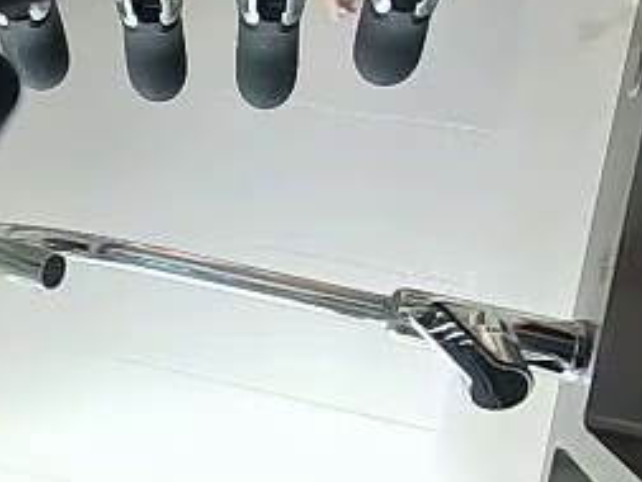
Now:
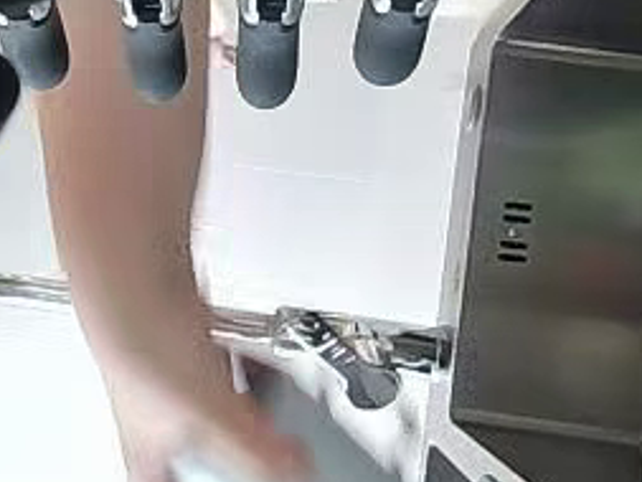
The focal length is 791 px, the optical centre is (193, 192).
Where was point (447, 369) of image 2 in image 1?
[585, 369]
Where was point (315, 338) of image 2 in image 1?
[437, 327]
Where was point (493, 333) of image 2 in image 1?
out of view
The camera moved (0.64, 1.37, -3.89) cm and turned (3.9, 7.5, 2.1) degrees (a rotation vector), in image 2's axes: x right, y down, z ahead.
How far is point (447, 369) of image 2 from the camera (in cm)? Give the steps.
Same point in image 1: (585, 369)
Lens distortion: small
Corrected for the turn = (585, 369) rotated by (-3.9, -7.5, -2.1) degrees = (475, 403)
Parallax in y = 403 - 369 = 34 px
Pixels from centre = 403 - 192 = 211 px
Depth = (focal length * move down - pixels from centre * move ahead) / parallax = (791 * 1.37 - 211 * (-3.89)) / 34 = (1083.67 - (-820.79)) / 34 = 1904.46 / 34 = 56.0 cm
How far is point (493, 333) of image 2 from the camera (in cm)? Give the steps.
Same point in image 1: out of view, so can't triangulate
Depth: about 55.5 cm
